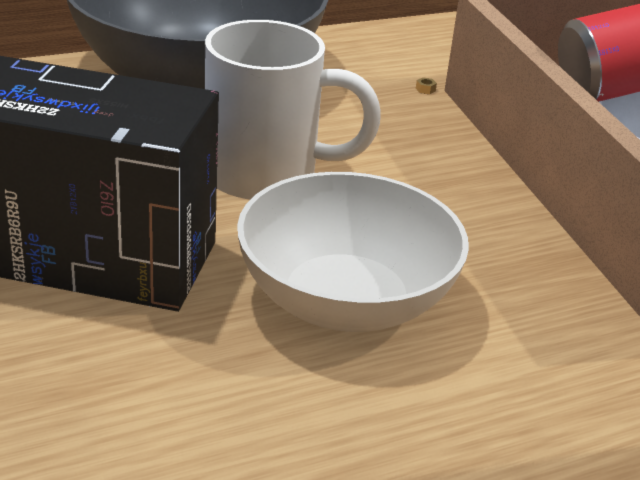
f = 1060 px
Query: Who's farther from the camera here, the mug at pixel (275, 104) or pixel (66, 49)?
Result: pixel (66, 49)
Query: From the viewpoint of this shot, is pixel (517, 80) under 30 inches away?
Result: yes
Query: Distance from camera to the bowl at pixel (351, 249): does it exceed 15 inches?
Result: yes
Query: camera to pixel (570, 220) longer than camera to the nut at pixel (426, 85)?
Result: no
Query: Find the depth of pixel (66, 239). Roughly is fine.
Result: approx. 21 inches
